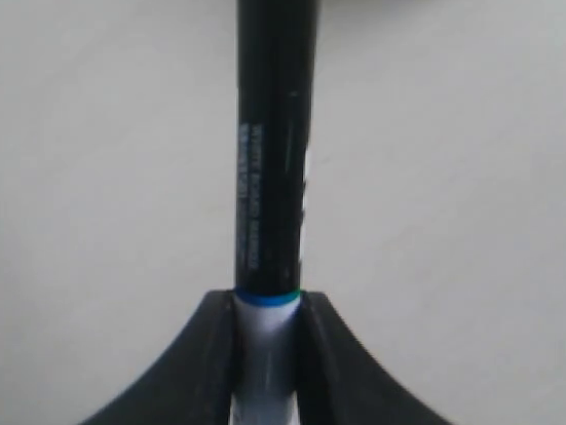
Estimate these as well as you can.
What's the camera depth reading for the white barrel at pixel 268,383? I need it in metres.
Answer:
0.102
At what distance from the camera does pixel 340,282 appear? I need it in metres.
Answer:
0.206
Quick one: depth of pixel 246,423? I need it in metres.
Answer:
0.106
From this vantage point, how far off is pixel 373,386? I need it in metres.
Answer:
0.079
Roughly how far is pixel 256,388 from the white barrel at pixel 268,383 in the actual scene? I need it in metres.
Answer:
0.003
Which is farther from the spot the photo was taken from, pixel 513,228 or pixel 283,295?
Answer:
pixel 513,228
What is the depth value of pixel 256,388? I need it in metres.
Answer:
0.103
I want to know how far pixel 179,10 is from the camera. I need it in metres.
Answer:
0.190
